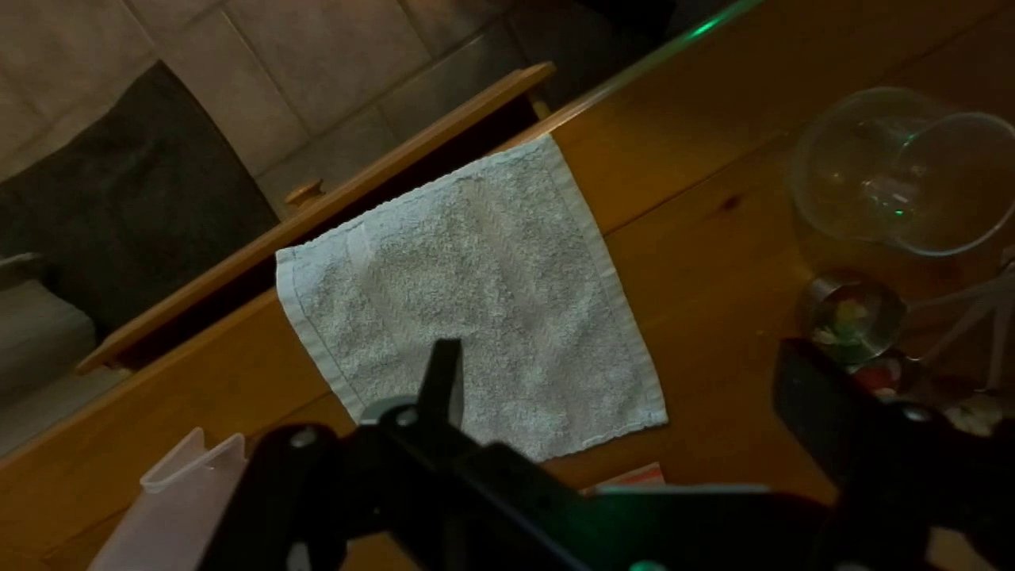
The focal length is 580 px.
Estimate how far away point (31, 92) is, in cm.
123.9
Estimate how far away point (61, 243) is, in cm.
132.5
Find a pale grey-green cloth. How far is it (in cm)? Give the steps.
Location: (492, 277)
Endpoints: (331, 388), (616, 273)
Size in pixels = sqrt((616 - 331)^2 + (388 - 273)^2) = 307 px
True size: about 23.2 cm
Depth = focal length * true size / size in pixels = 580 * 23.2 / 307 = 43.8 cm
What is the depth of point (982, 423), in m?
0.443
